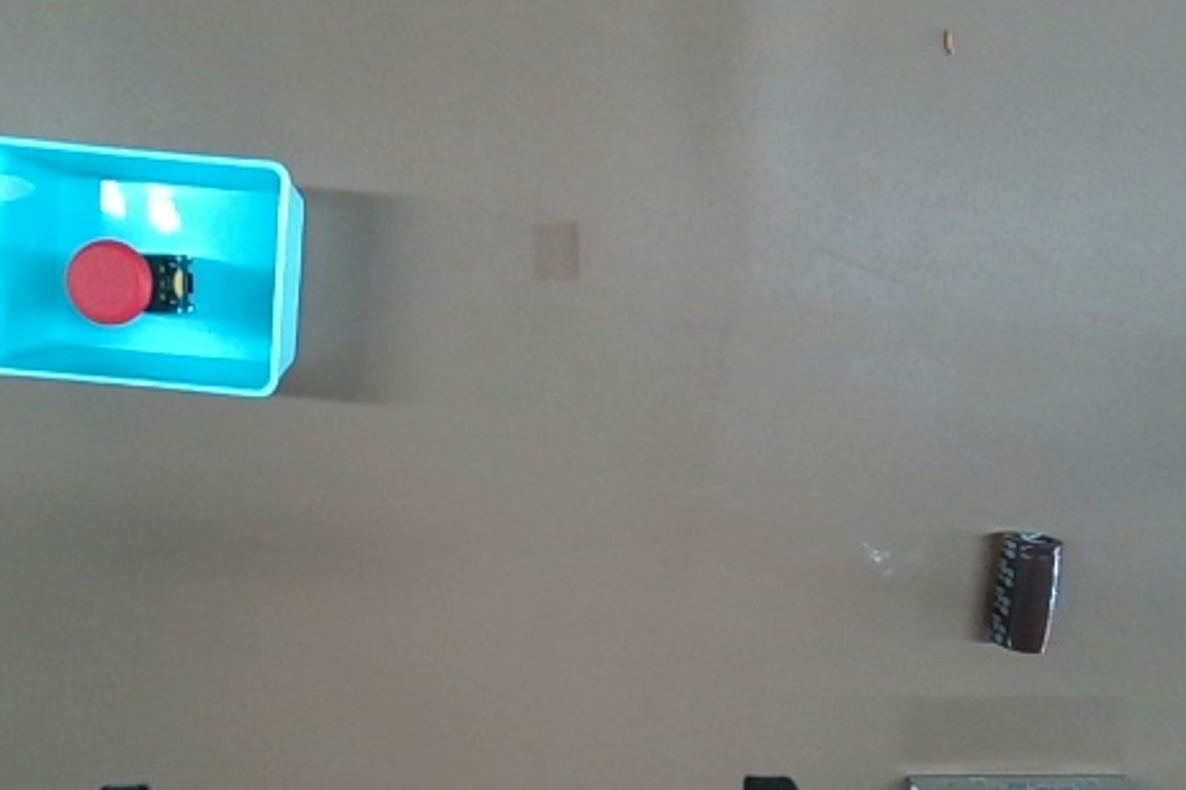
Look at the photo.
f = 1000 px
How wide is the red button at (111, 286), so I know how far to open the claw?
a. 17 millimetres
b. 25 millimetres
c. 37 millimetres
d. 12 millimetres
c. 37 millimetres
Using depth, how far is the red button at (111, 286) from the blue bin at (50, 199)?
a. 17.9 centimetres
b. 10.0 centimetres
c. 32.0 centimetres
b. 10.0 centimetres
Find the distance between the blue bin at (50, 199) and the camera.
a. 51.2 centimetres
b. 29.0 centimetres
a. 51.2 centimetres
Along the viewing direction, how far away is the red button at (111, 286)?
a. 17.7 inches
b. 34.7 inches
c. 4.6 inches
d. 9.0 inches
a. 17.7 inches
